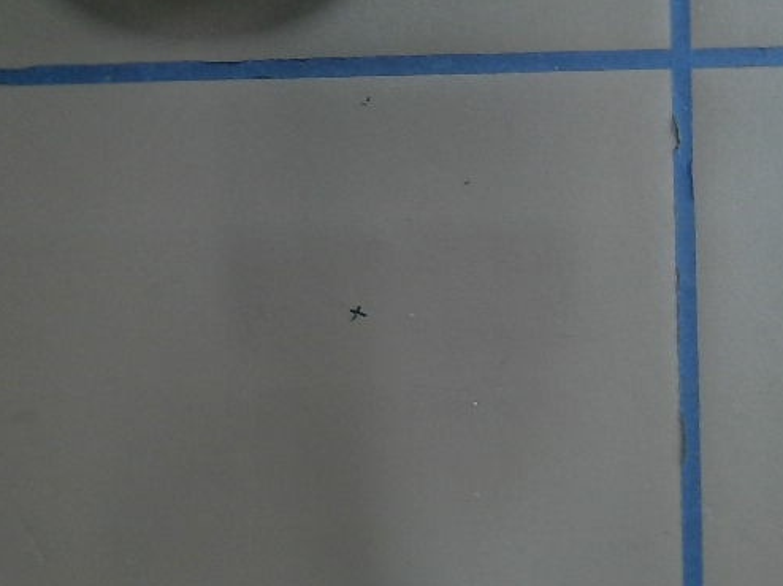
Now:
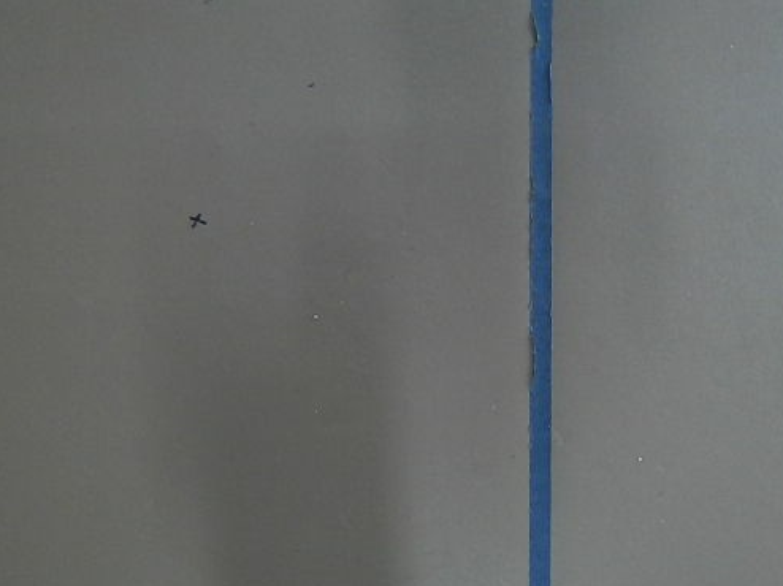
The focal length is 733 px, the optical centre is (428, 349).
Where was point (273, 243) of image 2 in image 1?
[431, 332]
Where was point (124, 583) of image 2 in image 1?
out of view
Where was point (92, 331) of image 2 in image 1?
[253, 422]
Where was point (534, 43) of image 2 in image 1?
[676, 143]
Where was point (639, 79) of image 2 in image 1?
[773, 177]
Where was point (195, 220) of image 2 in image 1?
[355, 313]
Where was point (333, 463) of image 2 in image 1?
[494, 543]
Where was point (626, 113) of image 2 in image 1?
[763, 207]
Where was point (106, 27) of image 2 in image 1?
[264, 127]
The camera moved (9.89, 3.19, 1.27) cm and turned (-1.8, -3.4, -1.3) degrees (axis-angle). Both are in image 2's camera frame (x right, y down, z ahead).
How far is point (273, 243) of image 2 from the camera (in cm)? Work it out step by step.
In image 1: (431, 332)
Lens distortion: small
With the camera's turn undone = (431, 332) rotated by (1.8, 3.4, 1.3) degrees = (475, 309)
Disparity in x = 475 - 273 = 202 px
Pixels from centre = 475 - 428 = 47 px
Depth = (focal length * move right - pixels from centre * move ahead) / disparity = (733 * 9.89 - 47 * 1.27) / 202 = (7249.37 - 59.69) / 202 = 7189.68 / 202 = 35.6 cm
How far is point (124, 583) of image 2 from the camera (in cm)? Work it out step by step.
In image 1: out of view, so can't triangulate
Depth by eye: about 36.3 cm
